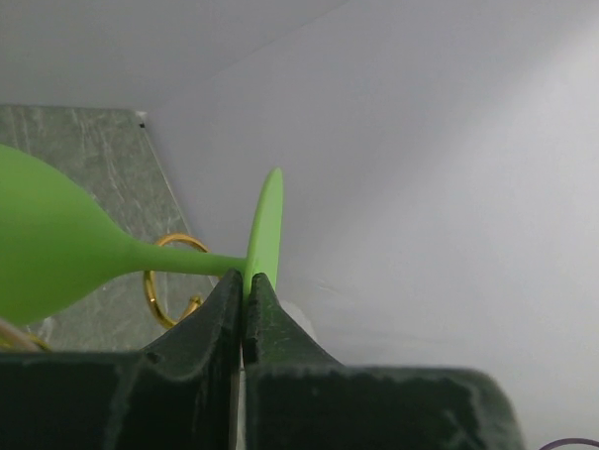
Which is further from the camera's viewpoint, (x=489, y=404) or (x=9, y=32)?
(x=9, y=32)

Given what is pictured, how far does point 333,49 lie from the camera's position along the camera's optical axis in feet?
2.41

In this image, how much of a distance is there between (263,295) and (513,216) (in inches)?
28.46

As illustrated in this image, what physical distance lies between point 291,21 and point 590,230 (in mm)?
587

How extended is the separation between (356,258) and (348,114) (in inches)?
10.29

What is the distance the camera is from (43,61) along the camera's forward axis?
1.522 feet

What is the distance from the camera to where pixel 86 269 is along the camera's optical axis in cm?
14.1

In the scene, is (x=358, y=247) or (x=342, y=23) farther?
(x=358, y=247)

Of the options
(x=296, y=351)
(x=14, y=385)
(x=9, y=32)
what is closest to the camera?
(x=14, y=385)

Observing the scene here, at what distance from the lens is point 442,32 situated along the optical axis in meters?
0.70

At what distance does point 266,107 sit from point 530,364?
65.6 centimetres

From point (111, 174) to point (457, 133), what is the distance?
56.8 centimetres

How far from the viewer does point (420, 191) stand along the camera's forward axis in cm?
75.8

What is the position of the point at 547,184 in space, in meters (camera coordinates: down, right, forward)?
(-0.064, 0.395, 0.714)

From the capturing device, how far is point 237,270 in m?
0.14

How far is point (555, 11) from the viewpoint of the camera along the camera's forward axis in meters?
0.66

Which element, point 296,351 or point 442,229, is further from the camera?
point 442,229

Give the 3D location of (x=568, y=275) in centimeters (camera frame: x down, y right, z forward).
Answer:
(8.3, 44.2, 73.7)

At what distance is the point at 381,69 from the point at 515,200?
1.013 ft

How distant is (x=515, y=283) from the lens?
75.8cm

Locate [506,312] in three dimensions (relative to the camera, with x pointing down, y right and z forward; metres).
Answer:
(0.153, 0.359, 0.771)

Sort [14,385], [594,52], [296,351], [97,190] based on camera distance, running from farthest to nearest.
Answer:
[594,52] → [97,190] → [296,351] → [14,385]

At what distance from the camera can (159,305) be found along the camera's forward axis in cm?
66.2
